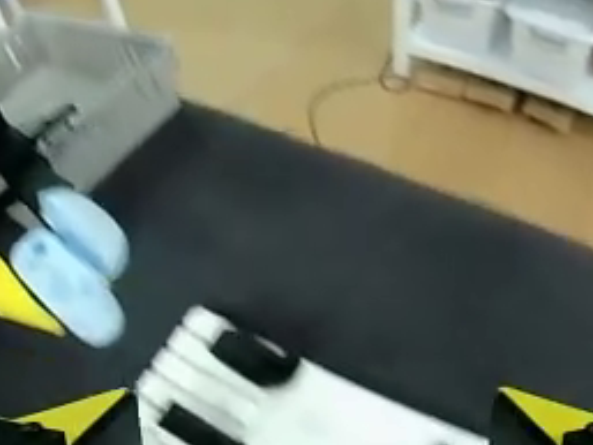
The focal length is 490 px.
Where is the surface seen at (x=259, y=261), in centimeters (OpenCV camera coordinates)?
(-2.9, 3.1, 38.1)

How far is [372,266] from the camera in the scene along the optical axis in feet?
1.200

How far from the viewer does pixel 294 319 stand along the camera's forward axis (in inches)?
13.59

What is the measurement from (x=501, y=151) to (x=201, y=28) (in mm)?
1476

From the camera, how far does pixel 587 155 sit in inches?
54.51

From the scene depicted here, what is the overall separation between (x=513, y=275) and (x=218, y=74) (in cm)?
173.9

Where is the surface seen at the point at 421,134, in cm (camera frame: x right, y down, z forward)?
(40.0, -28.5, 152.7)

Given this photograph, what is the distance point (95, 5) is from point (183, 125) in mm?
2584

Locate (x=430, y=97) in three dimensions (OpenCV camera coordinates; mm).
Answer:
(466, -441, 1635)

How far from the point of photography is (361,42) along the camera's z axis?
6.247ft

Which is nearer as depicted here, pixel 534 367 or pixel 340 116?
pixel 534 367

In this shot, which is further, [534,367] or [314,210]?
[314,210]

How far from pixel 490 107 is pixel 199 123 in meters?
1.362

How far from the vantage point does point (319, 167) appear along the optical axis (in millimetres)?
435

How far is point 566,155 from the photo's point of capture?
139.5 centimetres

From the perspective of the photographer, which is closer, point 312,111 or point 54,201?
point 54,201

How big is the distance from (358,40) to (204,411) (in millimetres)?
1864

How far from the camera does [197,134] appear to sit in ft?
1.588

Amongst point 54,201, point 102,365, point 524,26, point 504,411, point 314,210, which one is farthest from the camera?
point 524,26

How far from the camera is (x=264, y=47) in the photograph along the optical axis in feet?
6.464

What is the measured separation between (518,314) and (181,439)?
0.802 feet

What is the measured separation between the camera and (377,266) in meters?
0.364

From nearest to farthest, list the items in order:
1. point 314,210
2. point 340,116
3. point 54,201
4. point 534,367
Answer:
point 54,201
point 534,367
point 314,210
point 340,116
